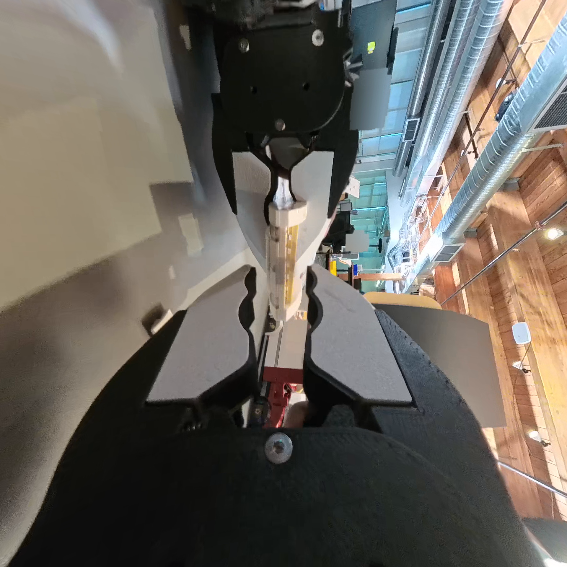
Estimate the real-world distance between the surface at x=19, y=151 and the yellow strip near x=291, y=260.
115 millimetres
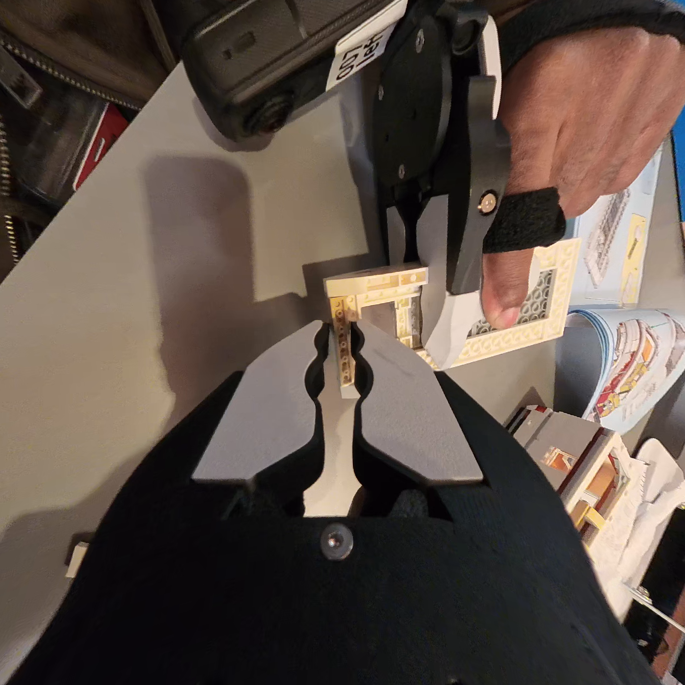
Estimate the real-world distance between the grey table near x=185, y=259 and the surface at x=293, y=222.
62 millimetres
